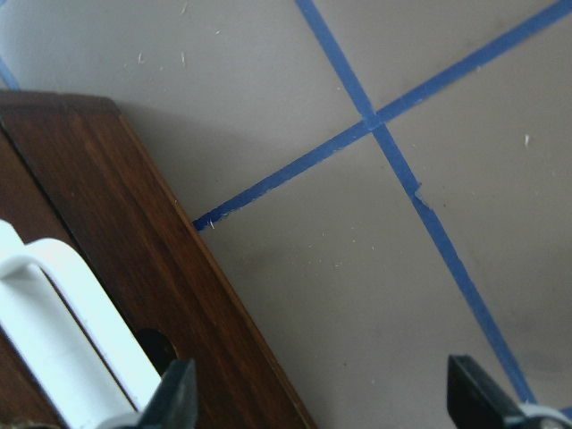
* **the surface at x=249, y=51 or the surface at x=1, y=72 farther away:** The surface at x=1, y=72.
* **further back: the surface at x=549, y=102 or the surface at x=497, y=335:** The surface at x=497, y=335.
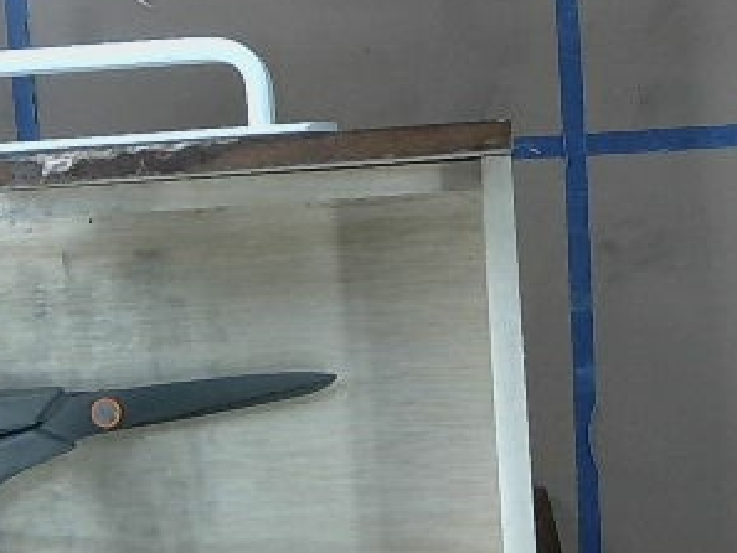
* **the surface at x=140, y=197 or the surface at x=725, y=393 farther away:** The surface at x=725, y=393.
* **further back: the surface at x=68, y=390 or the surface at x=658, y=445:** The surface at x=658, y=445.
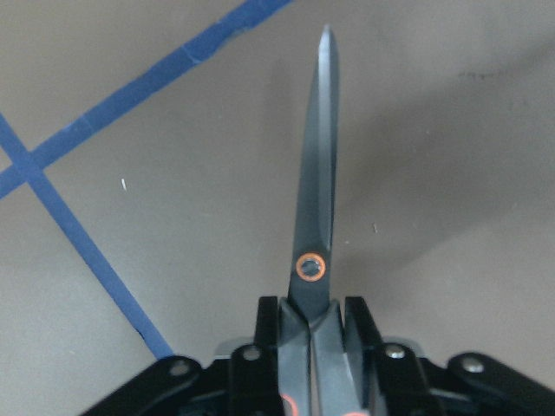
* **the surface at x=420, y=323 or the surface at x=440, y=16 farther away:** The surface at x=420, y=323.
